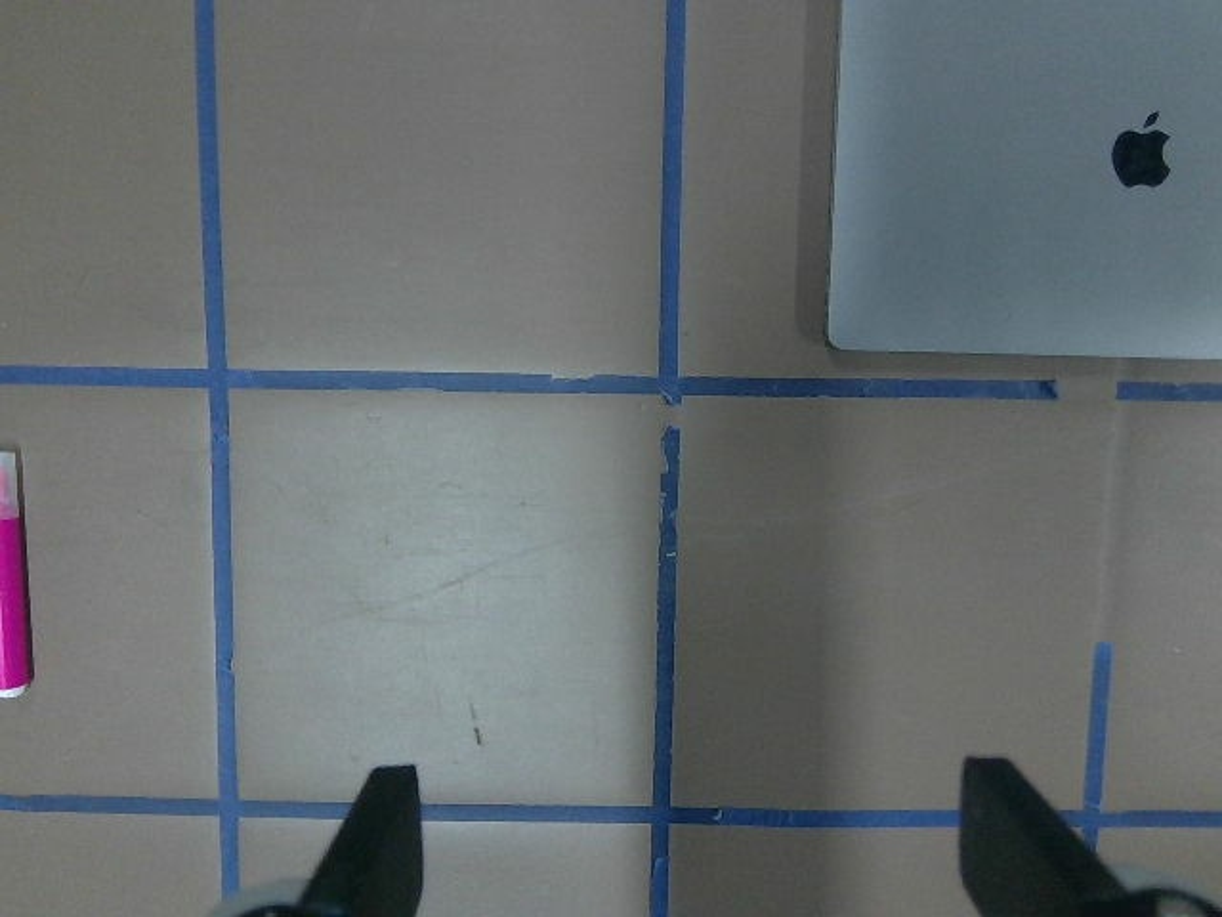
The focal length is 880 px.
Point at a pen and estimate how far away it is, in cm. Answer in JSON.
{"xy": [10, 575], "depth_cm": 47.1}
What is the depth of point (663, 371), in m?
0.466
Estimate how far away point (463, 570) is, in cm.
47.9
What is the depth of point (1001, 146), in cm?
44.8
